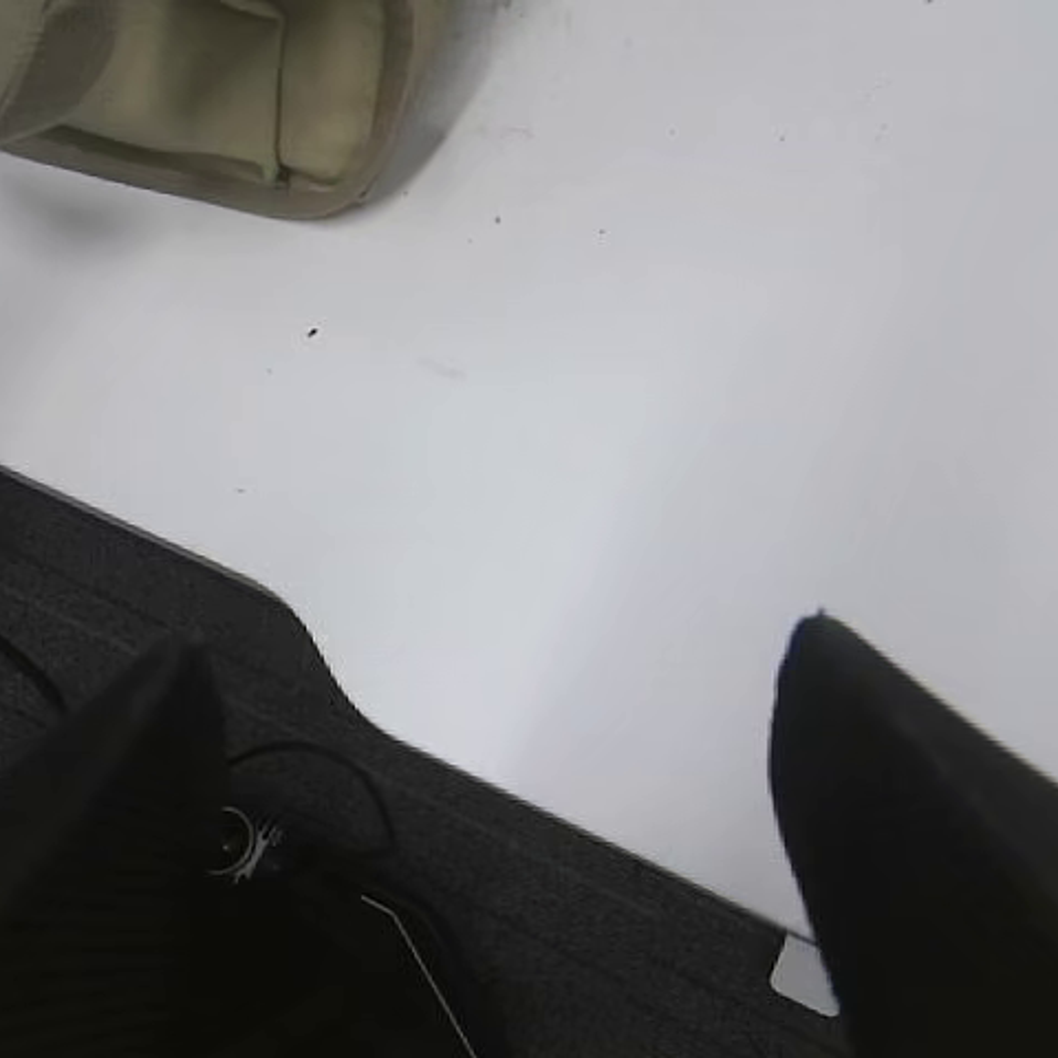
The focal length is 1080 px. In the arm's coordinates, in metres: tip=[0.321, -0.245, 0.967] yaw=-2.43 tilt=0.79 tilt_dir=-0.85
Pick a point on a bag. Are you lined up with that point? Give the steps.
Bag: at (243, 104)
Where the gripper would land, going straight down: (492, 875)
Offset right in the picture ≈ -0.082 m
Offset up in the picture ≈ 0.227 m
Picture right, in the arm's axes = (cos(yaw), sin(yaw)) = (cos(-2.43), sin(-2.43)) = (-0.757, -0.653)
Picture up, in the arm's axes = (-sin(yaw), cos(yaw)) = (0.653, -0.757)
Move = offset right × picture right + offset up × picture up = -0.082 × (-0.757, -0.653) + 0.227 × (0.653, -0.757) = (0.210, -0.118) m
New position = tip + move = (0.321, -0.245) + (0.210, -0.118) = (0.531, -0.363) m
Distance to move = √(0.210² + (-0.118)²) = 0.241 m
Lined up (within 0.02 m)? 0.241 ≥ 0.02, so no
